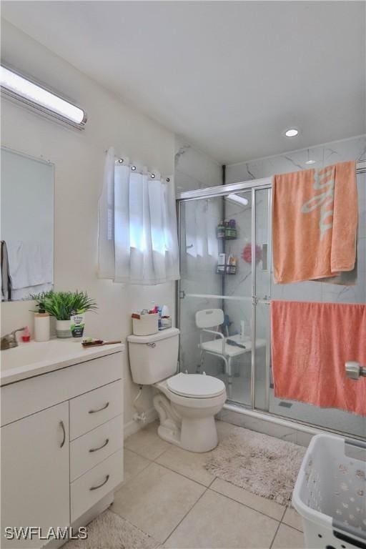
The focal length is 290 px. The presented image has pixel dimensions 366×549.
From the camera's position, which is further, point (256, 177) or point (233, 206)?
point (256, 177)

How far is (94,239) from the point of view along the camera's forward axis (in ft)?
6.08

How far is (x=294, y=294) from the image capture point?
235 centimetres

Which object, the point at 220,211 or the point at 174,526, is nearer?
the point at 174,526

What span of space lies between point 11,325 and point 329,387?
6.19 ft

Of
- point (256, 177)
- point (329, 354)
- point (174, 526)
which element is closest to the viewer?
point (174, 526)

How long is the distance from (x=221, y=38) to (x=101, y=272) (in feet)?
4.79

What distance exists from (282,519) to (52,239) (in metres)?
1.84

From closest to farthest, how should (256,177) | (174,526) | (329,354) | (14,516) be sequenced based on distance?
(14,516), (174,526), (329,354), (256,177)

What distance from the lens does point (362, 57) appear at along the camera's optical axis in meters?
1.64

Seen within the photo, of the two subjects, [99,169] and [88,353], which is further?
[99,169]

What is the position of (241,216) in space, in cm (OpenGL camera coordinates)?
(50, 49, -244)

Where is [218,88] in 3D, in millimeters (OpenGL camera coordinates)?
(237, 1241, -1938)

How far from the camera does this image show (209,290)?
2631 mm

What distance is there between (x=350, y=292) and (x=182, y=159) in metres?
1.89

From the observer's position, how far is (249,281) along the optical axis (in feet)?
7.79

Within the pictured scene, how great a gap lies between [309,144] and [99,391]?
109 inches

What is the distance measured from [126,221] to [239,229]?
1042 mm

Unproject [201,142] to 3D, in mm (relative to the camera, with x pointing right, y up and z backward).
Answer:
(173, 1251, -2748)

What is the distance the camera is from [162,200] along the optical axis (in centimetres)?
226

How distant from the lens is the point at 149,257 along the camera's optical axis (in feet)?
6.97

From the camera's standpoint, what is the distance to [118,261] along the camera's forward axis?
6.26ft

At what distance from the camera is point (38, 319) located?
1472 millimetres
